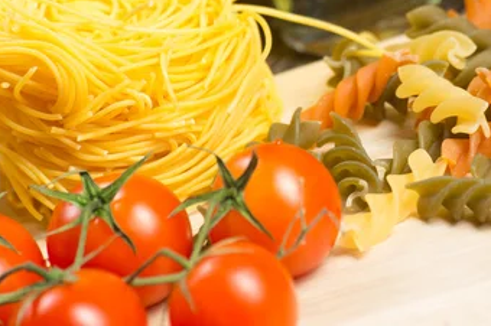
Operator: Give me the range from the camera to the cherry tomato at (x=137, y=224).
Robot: 43.6 centimeters or so.
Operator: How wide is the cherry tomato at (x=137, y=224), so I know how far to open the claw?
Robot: About 2.8 centimeters across.
